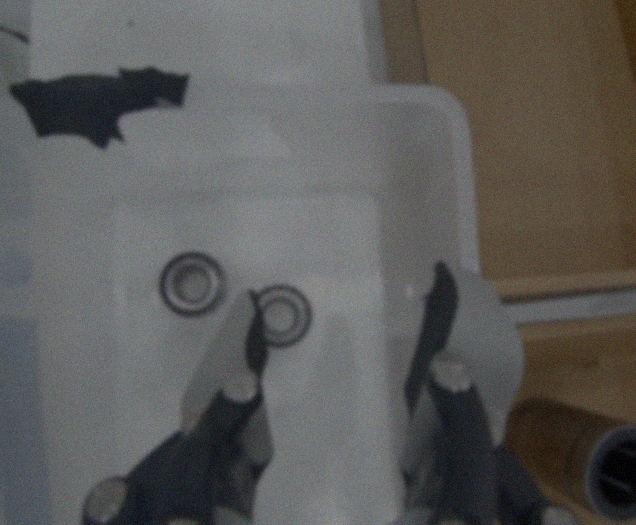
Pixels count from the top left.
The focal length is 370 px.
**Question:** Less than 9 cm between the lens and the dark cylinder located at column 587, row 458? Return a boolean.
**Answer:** false

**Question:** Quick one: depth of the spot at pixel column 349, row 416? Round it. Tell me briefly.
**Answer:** Close to 23 cm.

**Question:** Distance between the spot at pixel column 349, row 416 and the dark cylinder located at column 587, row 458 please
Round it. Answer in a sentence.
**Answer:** My estimate is 13 cm.

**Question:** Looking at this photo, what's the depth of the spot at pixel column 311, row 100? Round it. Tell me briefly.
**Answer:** Approximately 16 cm.

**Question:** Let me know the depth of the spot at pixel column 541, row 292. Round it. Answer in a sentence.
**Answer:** The spot at pixel column 541, row 292 sits about 17 cm away.

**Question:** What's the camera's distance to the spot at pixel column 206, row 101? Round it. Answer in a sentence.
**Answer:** I'd say 15 cm.

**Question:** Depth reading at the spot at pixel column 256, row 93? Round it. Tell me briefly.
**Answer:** Close to 16 cm.

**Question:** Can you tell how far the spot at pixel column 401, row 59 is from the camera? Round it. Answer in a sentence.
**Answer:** It's about 23 cm away.

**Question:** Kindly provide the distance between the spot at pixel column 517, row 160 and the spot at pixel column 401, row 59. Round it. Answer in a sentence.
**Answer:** It comes to 11 cm.

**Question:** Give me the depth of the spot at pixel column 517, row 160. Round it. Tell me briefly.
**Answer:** 25 cm.

